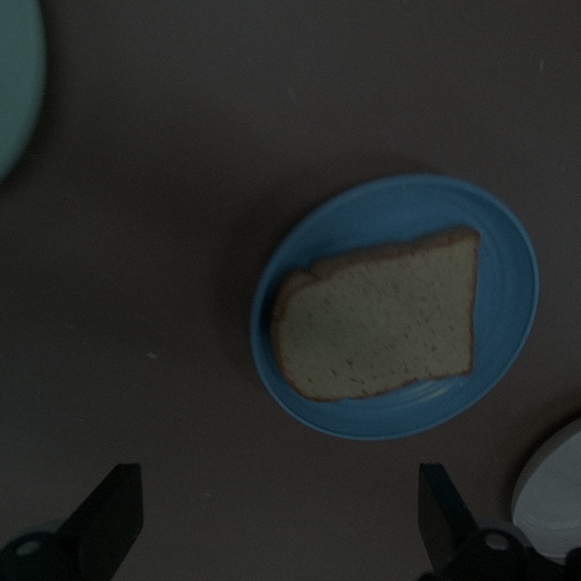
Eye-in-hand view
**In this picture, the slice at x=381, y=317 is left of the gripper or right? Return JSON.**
{"answer": "right"}

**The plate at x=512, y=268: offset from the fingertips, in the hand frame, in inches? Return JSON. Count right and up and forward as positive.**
{"right_in": 5.8, "up_in": 2.7, "forward_in": 6.4}

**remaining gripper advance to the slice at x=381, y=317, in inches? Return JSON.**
{"answer_in": 5.9}

